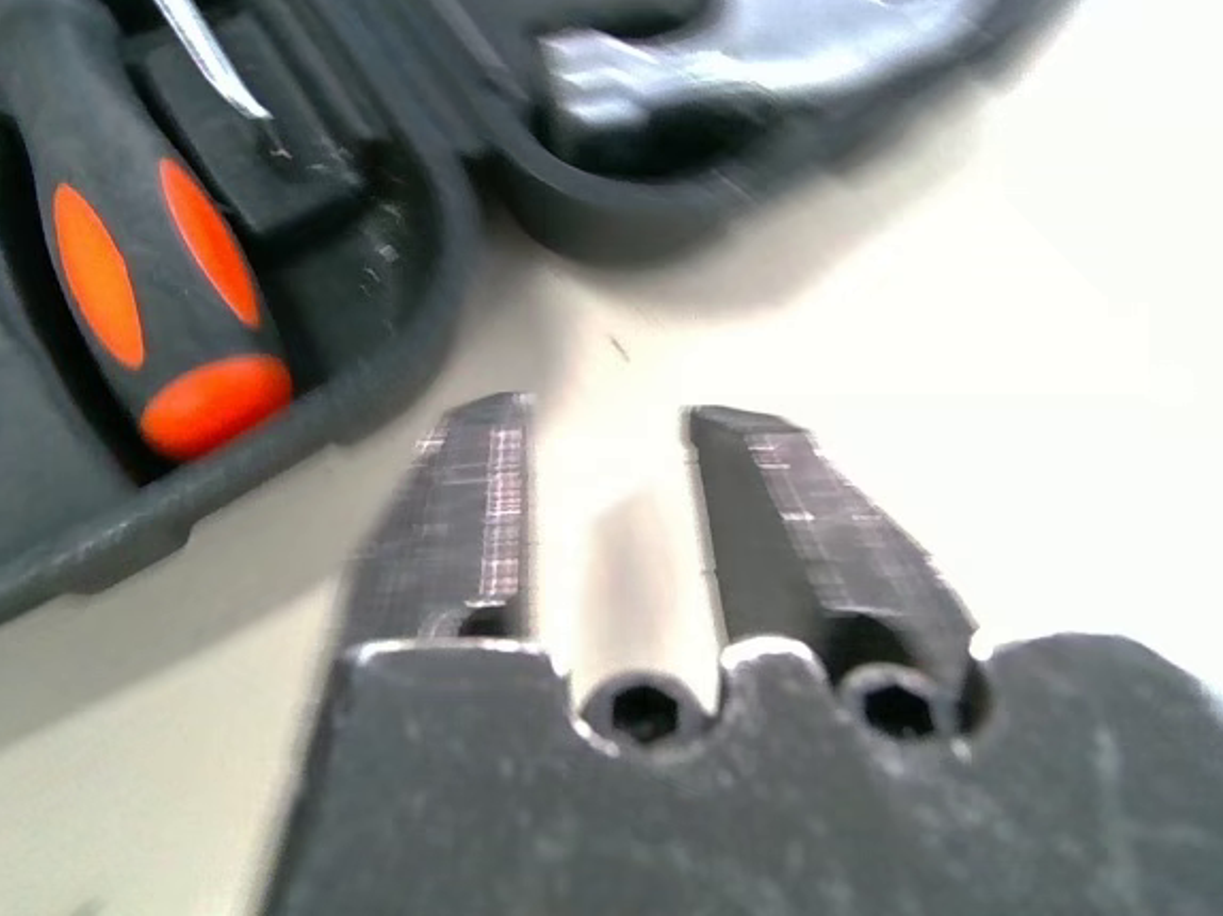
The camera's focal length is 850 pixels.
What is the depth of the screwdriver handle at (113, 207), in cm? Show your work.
Real size ≈ 2.5 cm
Opposite edges: (47, 241), (190, 169)
Size in the image = √((190 - 47)² + (241 - 169)²) = 160 px
Depth = focal length × real size / size in the image = 850 × 2.5 / 160 = 13.3 cm
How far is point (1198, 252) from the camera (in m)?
0.15
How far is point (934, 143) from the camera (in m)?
0.16
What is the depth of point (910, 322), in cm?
14.5
